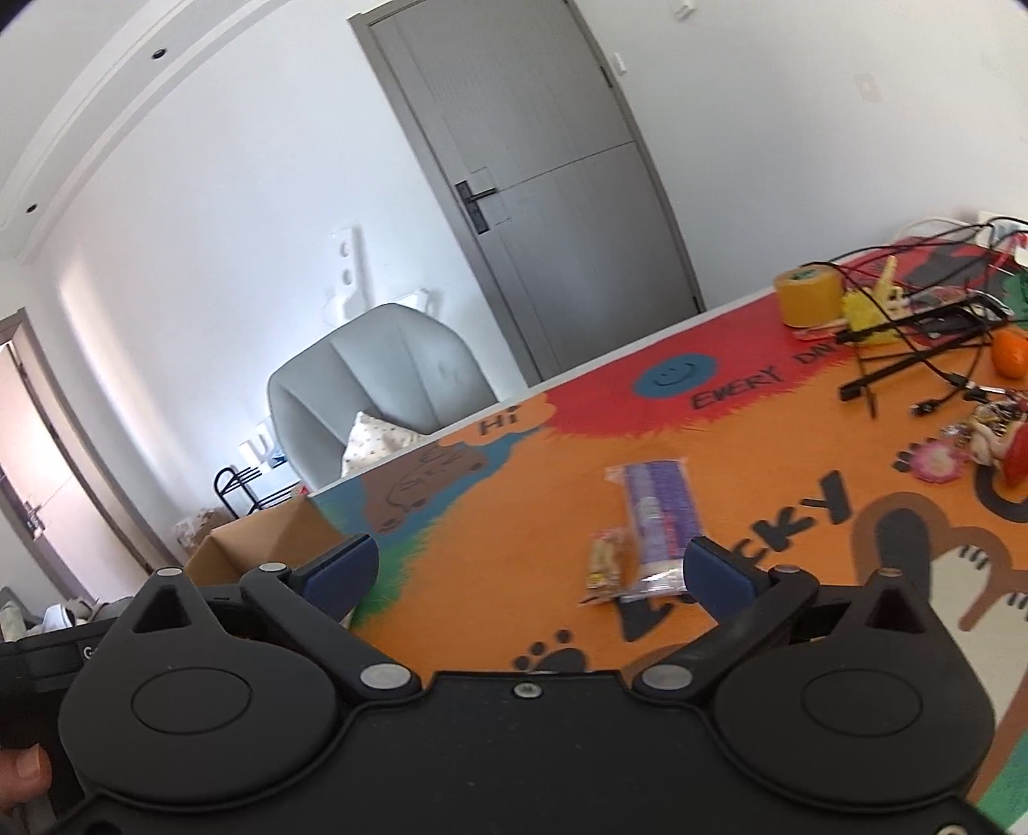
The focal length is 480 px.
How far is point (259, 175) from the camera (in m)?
1.650
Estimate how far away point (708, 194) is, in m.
1.413
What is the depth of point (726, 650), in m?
0.062
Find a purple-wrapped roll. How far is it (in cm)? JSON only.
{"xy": [658, 524], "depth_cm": 28.3}
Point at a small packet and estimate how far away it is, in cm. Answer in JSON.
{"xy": [604, 566], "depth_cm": 28.9}
